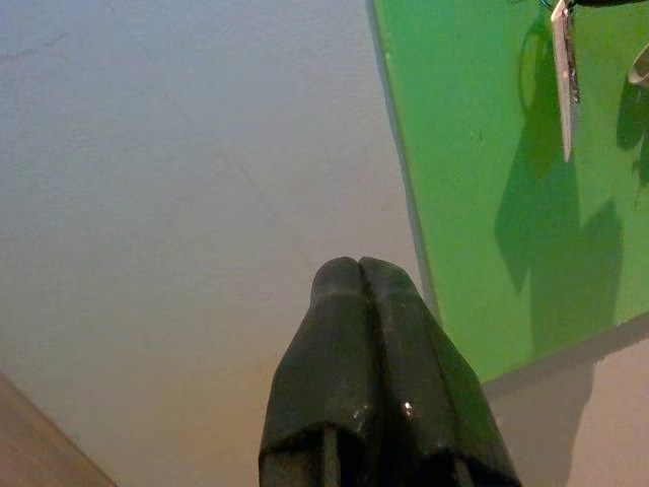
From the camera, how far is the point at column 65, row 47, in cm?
~20.2 centimetres
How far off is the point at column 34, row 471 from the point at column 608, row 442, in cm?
~56.6 centimetres
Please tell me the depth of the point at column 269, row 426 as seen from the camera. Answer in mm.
~61 millimetres
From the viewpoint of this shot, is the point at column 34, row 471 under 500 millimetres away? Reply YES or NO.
YES
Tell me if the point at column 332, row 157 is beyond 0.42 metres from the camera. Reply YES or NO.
NO
